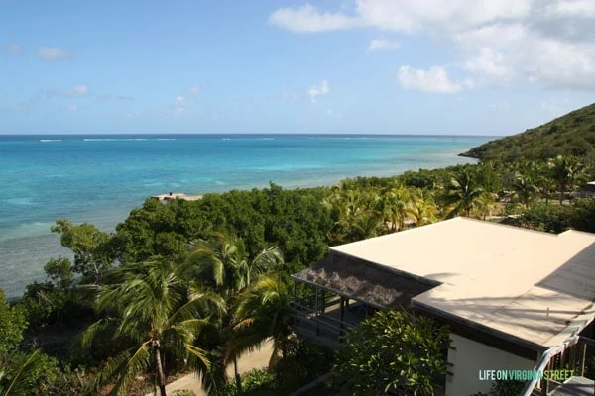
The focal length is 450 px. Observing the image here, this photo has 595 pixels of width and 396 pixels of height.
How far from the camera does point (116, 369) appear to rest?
33.8 feet

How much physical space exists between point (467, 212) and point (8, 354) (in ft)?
75.7

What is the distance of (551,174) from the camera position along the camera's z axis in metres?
36.6

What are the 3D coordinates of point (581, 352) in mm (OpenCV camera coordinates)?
(5799, 3168, 9164)

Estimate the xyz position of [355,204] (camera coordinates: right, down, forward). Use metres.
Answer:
(3.41, 0.38, 26.41)

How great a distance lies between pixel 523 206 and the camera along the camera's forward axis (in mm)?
32844

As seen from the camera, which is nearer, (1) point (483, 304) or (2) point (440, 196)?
(1) point (483, 304)

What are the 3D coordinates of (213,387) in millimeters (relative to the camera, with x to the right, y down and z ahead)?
(-2098, 4755, 11242)

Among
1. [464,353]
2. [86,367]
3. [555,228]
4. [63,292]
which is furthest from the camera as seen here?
[555,228]

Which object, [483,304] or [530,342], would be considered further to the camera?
[483,304]

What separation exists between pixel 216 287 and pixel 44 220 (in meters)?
33.2

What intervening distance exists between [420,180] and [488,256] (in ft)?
108

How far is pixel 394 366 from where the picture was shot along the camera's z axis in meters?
8.38

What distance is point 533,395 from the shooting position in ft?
27.7

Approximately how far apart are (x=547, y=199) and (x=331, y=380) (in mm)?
30692

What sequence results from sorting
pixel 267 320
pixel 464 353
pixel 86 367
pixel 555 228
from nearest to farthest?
pixel 464 353 < pixel 267 320 < pixel 86 367 < pixel 555 228

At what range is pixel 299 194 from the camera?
77.5ft

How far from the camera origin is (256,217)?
20.5 meters

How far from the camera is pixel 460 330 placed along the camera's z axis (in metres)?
9.15

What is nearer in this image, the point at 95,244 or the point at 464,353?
the point at 464,353

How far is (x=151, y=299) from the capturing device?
10023 mm

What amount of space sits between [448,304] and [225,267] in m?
6.69

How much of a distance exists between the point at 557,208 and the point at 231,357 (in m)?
22.0
